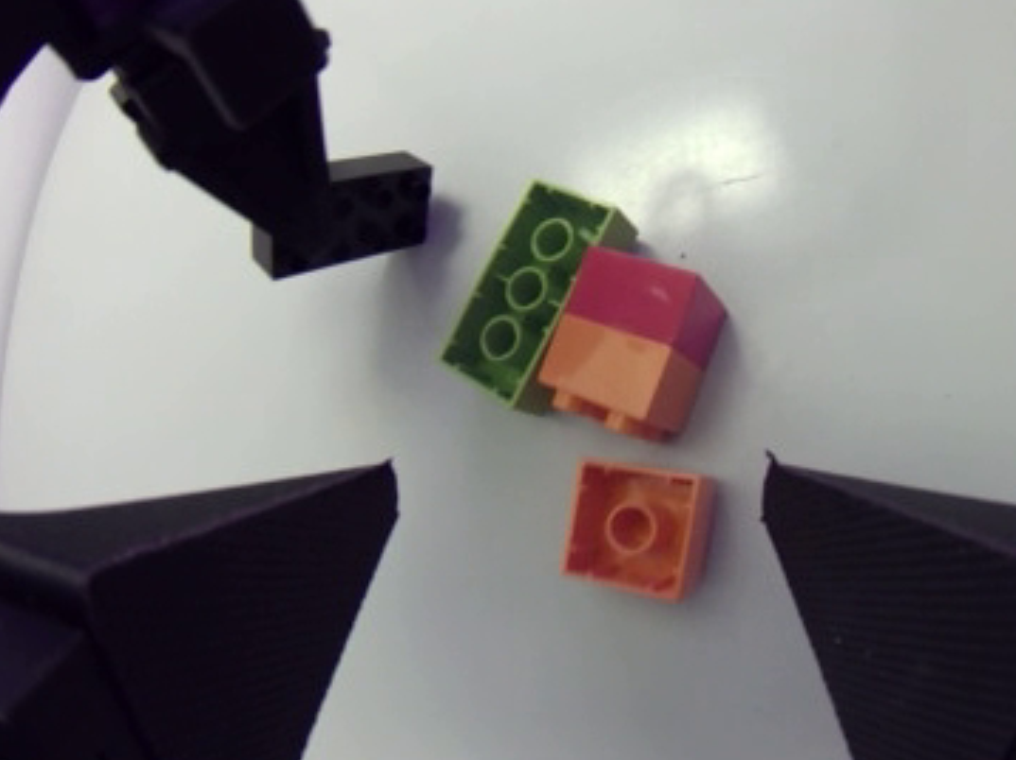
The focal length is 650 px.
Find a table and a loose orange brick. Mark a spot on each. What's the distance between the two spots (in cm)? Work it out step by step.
Table: pixel (889, 77), depth ≈ 17.4 cm
Loose orange brick: pixel (637, 531), depth ≈ 15.5 cm
Difference in the image plane ≈ 15.2 cm
Depth difference = 17.4 - 15.5 = 1.9 cm
Straight-line distance = √(difference in the image plane² + depth difference²) = √(15.2² + 1.9²) = 15.3 cm
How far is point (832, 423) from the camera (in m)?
0.16
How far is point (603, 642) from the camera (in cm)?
16.5
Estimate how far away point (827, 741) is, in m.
0.13
